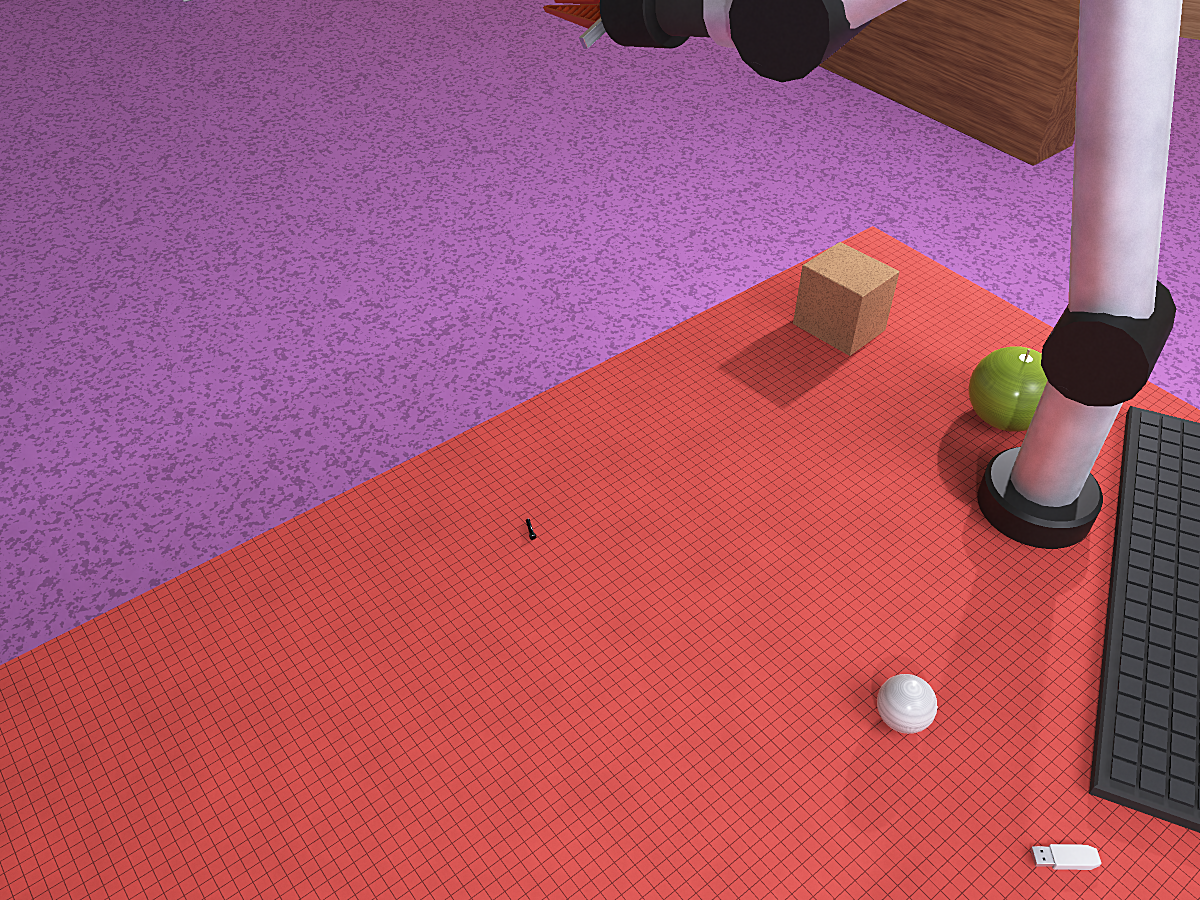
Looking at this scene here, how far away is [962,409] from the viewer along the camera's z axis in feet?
3.36

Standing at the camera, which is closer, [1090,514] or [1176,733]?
[1176,733]

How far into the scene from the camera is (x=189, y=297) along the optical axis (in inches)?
86.84

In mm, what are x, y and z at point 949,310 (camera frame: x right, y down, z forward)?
(385, -154, 1140)

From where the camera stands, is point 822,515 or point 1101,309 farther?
point 822,515

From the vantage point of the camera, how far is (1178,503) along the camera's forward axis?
91.6cm

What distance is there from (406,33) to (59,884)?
2.95 metres

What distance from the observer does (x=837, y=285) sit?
1.05 m

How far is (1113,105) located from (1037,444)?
0.29 meters

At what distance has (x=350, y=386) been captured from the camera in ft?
6.56

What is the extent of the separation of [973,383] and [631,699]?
1.511ft

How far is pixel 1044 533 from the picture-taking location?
0.88m

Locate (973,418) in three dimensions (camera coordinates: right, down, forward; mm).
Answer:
(366, -31, 1016)

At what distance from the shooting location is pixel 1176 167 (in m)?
2.60

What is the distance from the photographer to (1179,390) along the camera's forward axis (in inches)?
78.50

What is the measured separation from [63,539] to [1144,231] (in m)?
1.65

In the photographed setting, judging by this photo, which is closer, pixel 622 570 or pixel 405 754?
pixel 405 754
